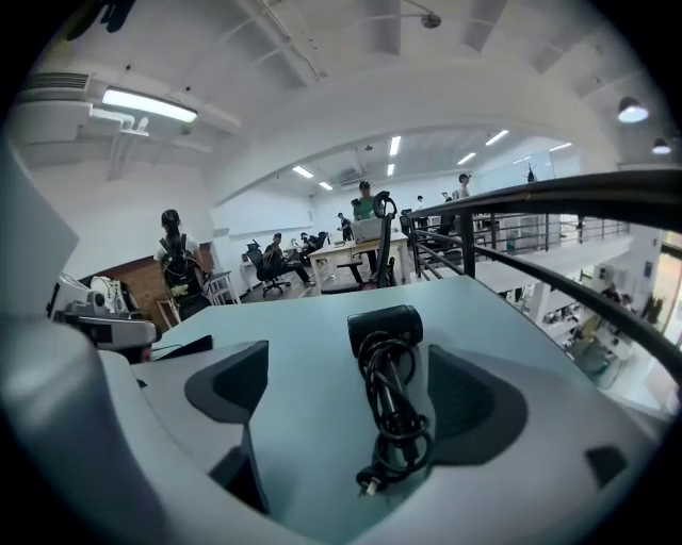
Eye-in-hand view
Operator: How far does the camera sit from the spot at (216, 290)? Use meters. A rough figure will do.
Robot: 2.79m.
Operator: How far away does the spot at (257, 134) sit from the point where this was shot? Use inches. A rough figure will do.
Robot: 81in.
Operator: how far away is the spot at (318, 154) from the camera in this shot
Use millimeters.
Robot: 2035mm.
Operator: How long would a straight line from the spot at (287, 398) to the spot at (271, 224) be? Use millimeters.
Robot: 5185mm.
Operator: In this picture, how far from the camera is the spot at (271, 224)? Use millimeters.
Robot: 4650mm.
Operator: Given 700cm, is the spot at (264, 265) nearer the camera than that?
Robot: Yes.
